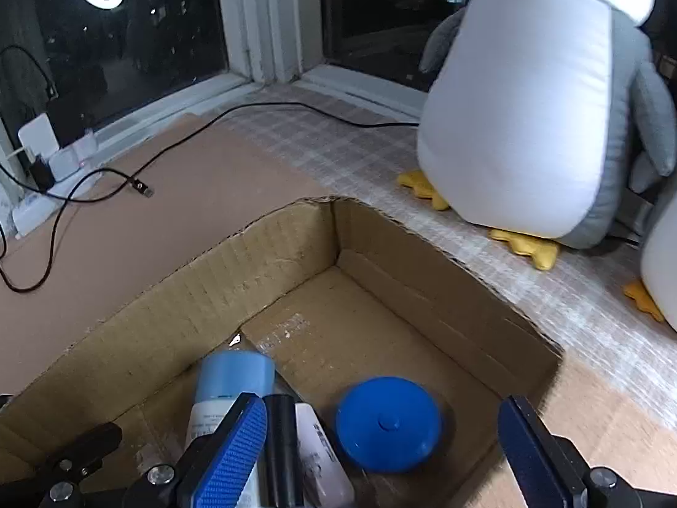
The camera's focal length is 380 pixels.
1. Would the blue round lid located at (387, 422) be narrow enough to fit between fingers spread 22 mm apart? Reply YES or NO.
NO.
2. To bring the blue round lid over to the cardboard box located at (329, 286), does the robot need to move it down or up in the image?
Up.
